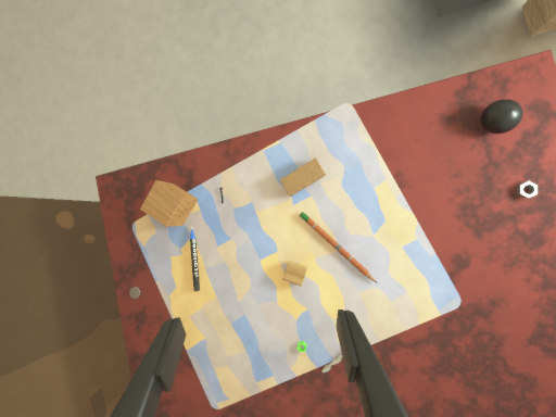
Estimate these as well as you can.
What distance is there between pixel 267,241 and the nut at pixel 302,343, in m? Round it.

Straight line: 0.16m.

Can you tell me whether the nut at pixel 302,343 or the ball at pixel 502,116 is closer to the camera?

The ball, it seems.

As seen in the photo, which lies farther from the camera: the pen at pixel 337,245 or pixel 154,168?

The farther one is pixel 154,168.

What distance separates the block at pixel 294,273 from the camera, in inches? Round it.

The block at pixel 294,273 sits about 16in away.

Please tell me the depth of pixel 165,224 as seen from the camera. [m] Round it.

Maybe 0.40m.

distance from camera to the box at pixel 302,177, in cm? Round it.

Roughly 40cm from the viewpoint.

